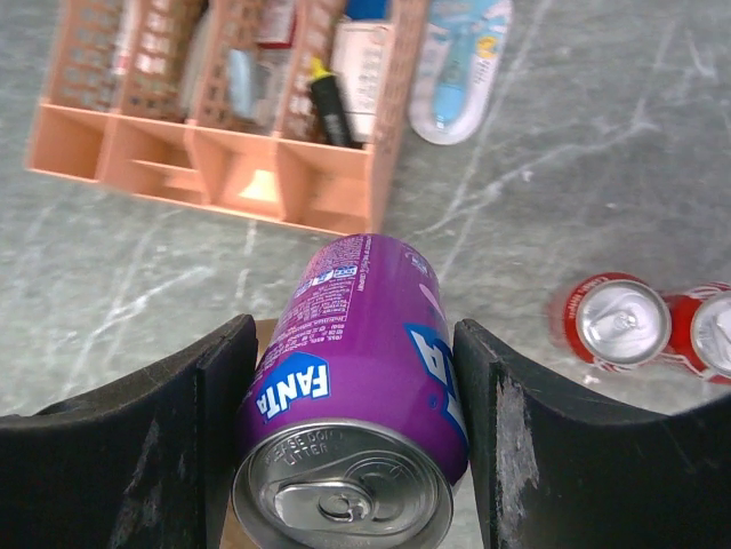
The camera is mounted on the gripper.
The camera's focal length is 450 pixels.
estimated depth of point (337, 114)	15.6 inches
sensor-to-point (449, 49) distance	16.8 inches
point (42, 178) z-depth	20.4 inches
point (56, 240) depth estimate	20.0 inches
point (334, 273) observed depth	6.3 inches
depth reading for point (488, 121)	16.6 inches
